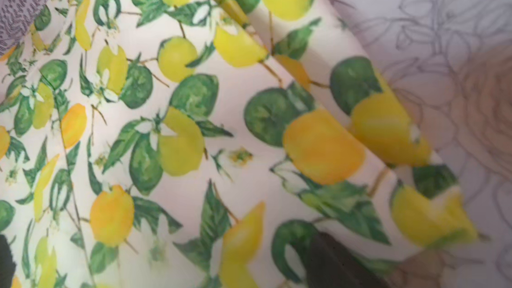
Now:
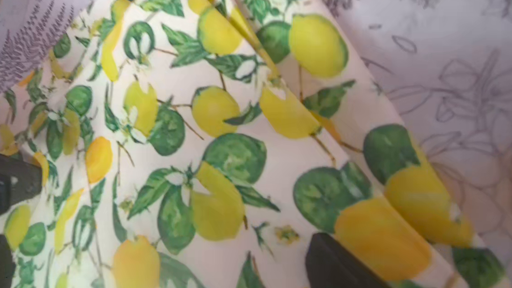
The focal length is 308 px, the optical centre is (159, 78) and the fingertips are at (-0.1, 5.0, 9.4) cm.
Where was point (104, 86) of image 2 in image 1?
[78, 57]
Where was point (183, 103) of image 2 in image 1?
[150, 58]
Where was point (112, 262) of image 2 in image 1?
[90, 215]
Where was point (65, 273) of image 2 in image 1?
[45, 236]
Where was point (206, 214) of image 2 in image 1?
[172, 153]
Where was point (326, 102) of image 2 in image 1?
[295, 43]
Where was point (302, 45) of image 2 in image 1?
out of view
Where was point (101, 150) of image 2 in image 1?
[76, 116]
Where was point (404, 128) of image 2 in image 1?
[367, 59]
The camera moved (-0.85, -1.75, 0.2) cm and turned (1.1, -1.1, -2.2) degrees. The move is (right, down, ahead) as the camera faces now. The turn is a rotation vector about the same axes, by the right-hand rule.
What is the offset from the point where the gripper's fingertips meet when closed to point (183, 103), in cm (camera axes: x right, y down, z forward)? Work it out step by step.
In image 1: (150, 58)
Lens distortion: small
With the camera's turn undone = (150, 58) rotated by (-1.1, 1.1, 2.2) degrees = (157, 64)
Parallax in y = 64 - 103 = -39 px
Pixels from centre = 64 - 78 = -14 px
Depth = (focal length · move down - pixels from centre · move ahead) / parallax = (308 · (-1.75) - (-14) · 0.2) / (-39) = (-539 - (-2.8)) / (-39) = -536.2 / (-39) = 13.7 cm
Right of the camera = (x - centre x) · depth / focal length = (183 - 159) · 13.7 / 308 = 1.1 cm
Down from the camera = (y - centre y) · depth / focal length = (103 - 78) · 13.7 / 308 = 1.1 cm
Offset = (right, down, depth) - fingertips = (1.1, 1.1, 13.7) - (-0.1, 5.0, 9.4) = (1.2, -3.9, 4.3) cm
Between the fingers? no
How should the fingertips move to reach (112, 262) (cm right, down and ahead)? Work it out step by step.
In image 1: (90, 215)
Lens distortion: small
With the camera's turn undone = (90, 215) rotated by (-1.1, 1.1, 2.2) degrees = (90, 219)
Parallax in y = 219 - 262 = -43 px
Pixels from centre = 219 - 78 = 141 px
Depth = (focal length · move down - pixels from centre · move ahead) / parallax = (308 · (-1.75) - 141 · 0.2) / (-43) = (-539 - 28.2) / (-43) = -567.2 / (-43) = 13.2 cm
Right of the camera ≈ -2.0 cm
Down from the camera ≈ 7.4 cm
Offset = (right, down, depth) - fingertips = (-2.0, 7.4, 13.2) - (-0.1, 5.0, 9.4) = (-1.9, 2.4, 3.8) cm
Between the fingers? no
